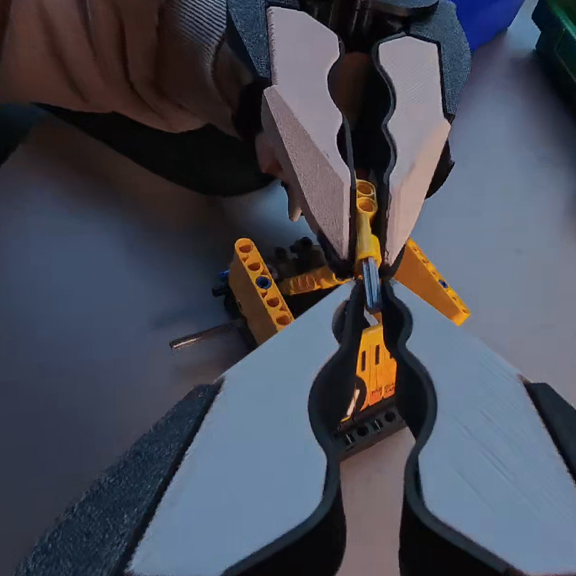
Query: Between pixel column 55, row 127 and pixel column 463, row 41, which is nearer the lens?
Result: pixel column 463, row 41
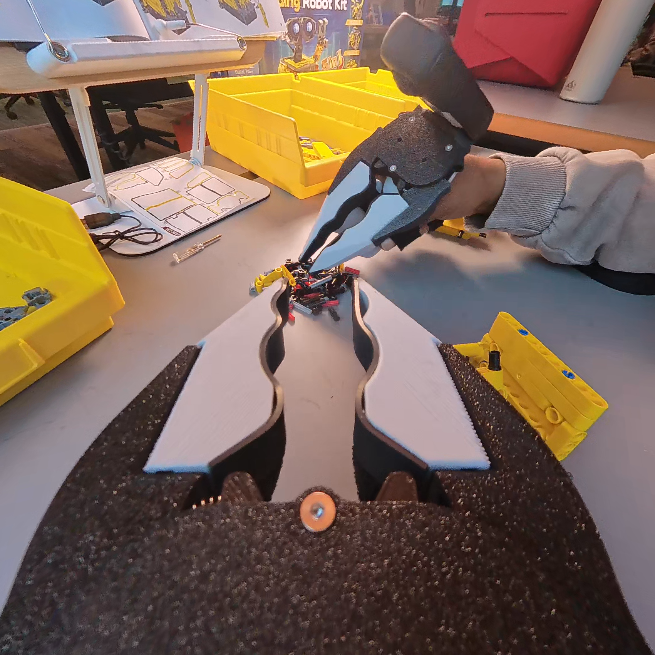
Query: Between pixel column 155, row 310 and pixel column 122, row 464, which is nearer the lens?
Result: pixel column 122, row 464
